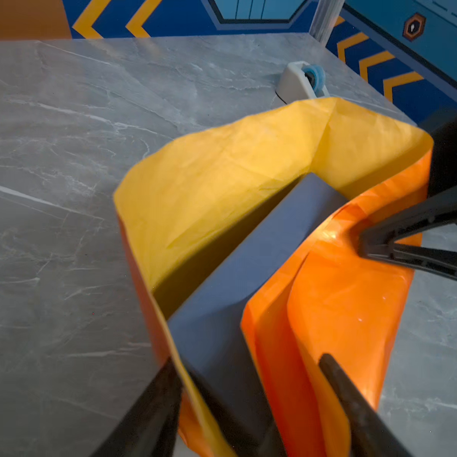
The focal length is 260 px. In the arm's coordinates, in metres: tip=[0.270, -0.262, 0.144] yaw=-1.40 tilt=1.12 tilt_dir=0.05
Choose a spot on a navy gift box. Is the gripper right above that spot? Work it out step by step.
Navy gift box: pixel (249, 269)
Where the gripper would land: (210, 398)
Offset right in the image ≈ -0.001 m
Offset up in the image ≈ 0.038 m
Image right, in the arm's axes = (cos(yaw), sin(yaw)) = (cos(-1.40), sin(-1.40)) = (0.170, -0.985)
Image up, in the arm's axes = (-sin(yaw), cos(yaw)) = (0.985, 0.170)
Move = offset right × image right + offset up × image up = -0.001 × (0.170, -0.985) + 0.038 × (0.985, 0.170) = (0.037, 0.007) m
New position = tip + move = (0.270, -0.262) + (0.037, 0.007) = (0.307, -0.255) m
Length of the move = √(0.037² + 0.007²) = 0.038 m
Lined up (within 0.02 m)? 0.038 ≥ 0.02, so no
